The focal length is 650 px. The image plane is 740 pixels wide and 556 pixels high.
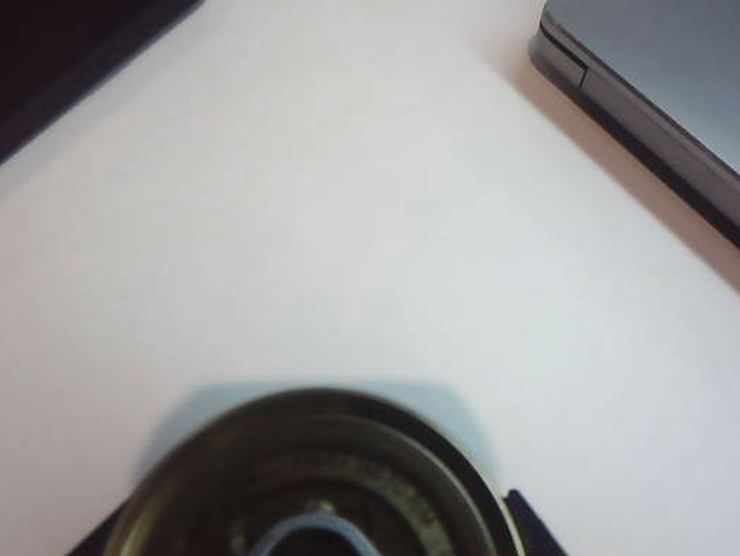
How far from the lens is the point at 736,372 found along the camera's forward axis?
17.1 centimetres

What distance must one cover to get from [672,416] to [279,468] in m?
0.118

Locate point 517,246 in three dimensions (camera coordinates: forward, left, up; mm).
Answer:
(188, -43, 9)

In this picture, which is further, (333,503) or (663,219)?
(663,219)

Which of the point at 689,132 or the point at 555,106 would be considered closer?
the point at 689,132

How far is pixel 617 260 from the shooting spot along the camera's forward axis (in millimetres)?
186

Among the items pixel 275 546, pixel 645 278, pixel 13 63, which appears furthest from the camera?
pixel 13 63

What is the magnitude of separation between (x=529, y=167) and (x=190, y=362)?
0.379 ft

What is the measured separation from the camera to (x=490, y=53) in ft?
0.730

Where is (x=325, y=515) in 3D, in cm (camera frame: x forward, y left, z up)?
(8.7, 0.6, -3.1)

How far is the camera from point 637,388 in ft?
0.555

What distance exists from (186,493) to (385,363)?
0.088 meters

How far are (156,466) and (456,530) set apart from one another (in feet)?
0.138

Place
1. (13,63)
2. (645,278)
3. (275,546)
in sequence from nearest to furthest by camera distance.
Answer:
(275,546) → (645,278) → (13,63)

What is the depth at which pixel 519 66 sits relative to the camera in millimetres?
220

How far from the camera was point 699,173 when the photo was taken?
184 millimetres

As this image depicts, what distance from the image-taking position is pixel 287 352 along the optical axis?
6.87 inches

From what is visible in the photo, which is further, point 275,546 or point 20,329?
point 20,329

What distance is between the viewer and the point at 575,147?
0.205 meters

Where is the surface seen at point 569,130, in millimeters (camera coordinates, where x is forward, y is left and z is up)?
(208, -65, 48)

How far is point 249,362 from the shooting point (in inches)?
6.83

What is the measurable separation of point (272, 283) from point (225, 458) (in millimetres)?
96
